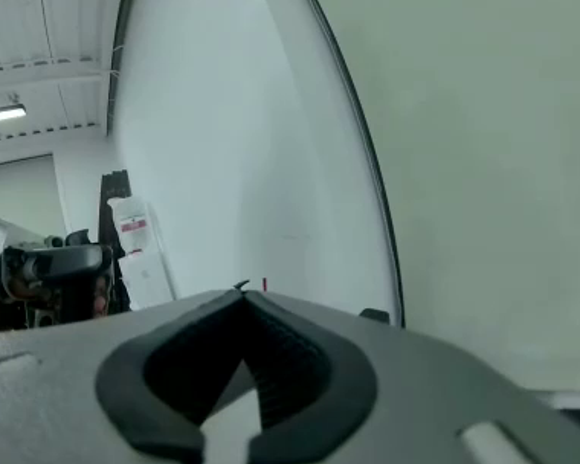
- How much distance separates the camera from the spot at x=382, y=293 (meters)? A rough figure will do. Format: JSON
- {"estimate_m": 0.53}
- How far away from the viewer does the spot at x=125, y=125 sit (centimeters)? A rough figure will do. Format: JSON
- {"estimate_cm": 165}
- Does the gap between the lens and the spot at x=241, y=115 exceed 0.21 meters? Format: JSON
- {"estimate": true}
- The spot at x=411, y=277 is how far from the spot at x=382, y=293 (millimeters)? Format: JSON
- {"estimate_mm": 75}
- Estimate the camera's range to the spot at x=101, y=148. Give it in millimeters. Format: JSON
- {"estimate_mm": 2732}
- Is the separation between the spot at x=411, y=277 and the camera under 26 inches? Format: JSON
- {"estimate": true}
